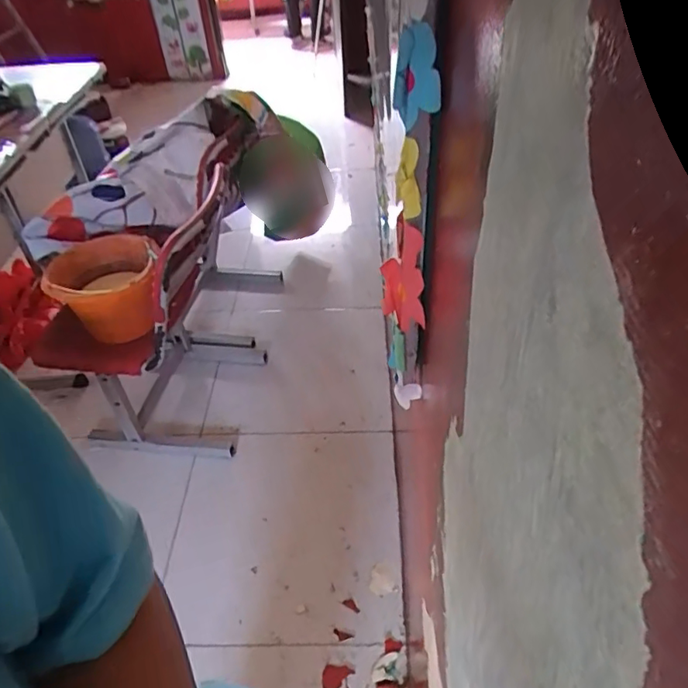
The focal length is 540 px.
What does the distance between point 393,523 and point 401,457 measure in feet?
0.64

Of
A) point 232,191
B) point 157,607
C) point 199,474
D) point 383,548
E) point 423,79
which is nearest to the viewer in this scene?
point 157,607

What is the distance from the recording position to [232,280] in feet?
7.74

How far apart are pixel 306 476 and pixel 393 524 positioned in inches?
12.03

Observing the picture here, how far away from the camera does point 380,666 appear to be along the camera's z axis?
3.924 ft

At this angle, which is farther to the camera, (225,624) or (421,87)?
(225,624)

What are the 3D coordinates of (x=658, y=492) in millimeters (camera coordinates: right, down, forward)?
(82, 39, 142)

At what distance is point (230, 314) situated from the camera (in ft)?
6.97

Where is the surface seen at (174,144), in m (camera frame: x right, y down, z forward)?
(-0.468, -0.552, 1.506)

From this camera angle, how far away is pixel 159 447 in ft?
5.30

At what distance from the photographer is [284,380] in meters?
1.89

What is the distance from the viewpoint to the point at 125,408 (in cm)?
152.9

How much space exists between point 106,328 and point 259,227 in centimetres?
169.8

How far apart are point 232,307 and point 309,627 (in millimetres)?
1237

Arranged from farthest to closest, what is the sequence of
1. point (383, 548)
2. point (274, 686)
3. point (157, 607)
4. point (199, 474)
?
point (199, 474)
point (383, 548)
point (274, 686)
point (157, 607)

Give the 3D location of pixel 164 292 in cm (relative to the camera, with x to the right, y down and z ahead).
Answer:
(-38.8, -11.2, 117.8)

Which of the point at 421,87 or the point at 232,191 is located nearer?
the point at 421,87

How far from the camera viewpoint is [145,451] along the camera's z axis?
1.59m

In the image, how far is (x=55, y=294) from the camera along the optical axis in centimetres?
124.2

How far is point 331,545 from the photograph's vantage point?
1.40 meters

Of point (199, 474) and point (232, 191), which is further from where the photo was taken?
point (232, 191)

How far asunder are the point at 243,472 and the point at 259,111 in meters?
1.25

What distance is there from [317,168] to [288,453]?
1.03m
